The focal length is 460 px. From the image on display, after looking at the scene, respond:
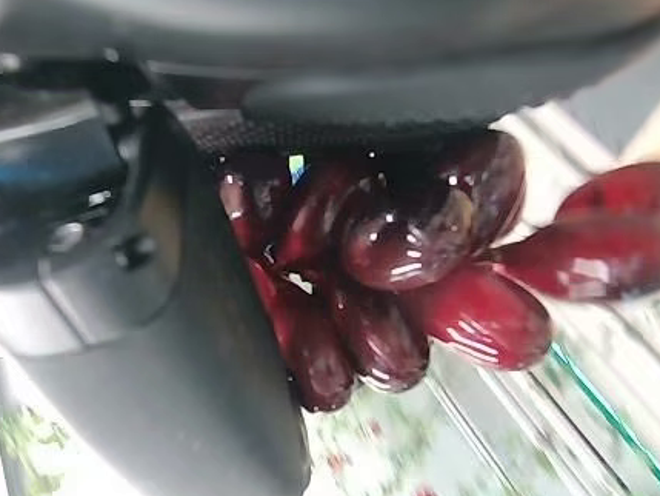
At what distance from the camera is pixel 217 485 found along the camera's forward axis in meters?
0.075

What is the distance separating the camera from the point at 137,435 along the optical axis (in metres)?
0.062

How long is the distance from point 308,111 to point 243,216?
5.3 centimetres

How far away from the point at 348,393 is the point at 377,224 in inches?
1.54

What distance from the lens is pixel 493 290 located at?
0.357 ft

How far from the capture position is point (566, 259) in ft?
0.366

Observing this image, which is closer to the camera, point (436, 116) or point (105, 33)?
point (105, 33)

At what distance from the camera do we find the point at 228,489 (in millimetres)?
77

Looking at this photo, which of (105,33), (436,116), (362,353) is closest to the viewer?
(105,33)

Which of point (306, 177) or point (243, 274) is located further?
point (306, 177)

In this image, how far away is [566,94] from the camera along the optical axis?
0.222 feet

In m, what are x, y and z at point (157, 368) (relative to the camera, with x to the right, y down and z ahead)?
(-0.023, 0.016, 0.057)

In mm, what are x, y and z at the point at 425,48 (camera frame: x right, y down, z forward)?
(10, -21, 55)

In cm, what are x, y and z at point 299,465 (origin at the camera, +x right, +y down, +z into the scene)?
(-0.7, 4.7, 9.5)

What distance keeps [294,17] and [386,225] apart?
5.3 cm

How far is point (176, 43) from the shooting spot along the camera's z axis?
0.163 feet

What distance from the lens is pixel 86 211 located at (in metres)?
0.052

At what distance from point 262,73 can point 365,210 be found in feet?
0.158

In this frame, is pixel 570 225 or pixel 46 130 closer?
pixel 46 130

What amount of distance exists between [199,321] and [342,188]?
0.176 feet

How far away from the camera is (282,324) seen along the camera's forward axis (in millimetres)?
106

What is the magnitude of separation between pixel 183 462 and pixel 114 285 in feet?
0.116

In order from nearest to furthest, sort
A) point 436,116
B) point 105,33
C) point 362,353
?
1. point 105,33
2. point 436,116
3. point 362,353
